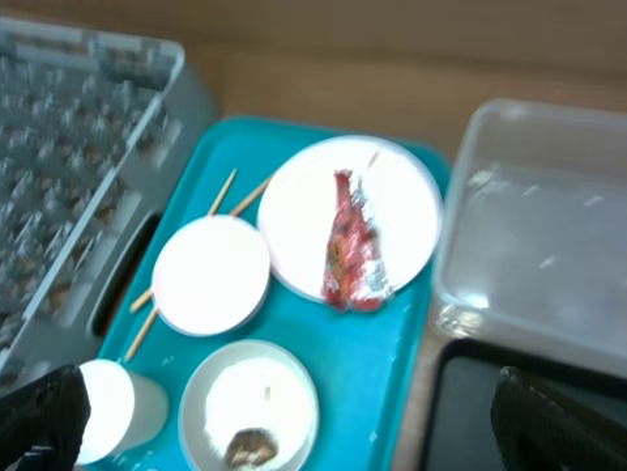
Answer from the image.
In a straight line, how far is the white bowl at (210, 274) from the fingertips?
Options: 33.8 cm | 11.9 cm | 20.0 cm

33.8 cm

